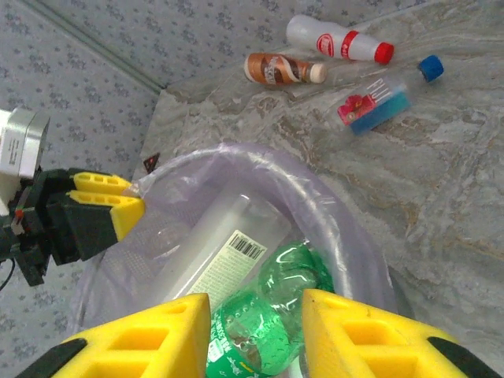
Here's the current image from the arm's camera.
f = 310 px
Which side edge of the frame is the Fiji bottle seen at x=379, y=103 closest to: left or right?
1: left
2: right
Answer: 2: right
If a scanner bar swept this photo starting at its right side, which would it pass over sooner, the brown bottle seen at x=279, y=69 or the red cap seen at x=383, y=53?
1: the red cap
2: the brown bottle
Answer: 1: the red cap
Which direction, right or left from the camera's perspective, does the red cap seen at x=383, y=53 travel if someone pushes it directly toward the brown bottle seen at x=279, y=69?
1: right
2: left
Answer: 2: left
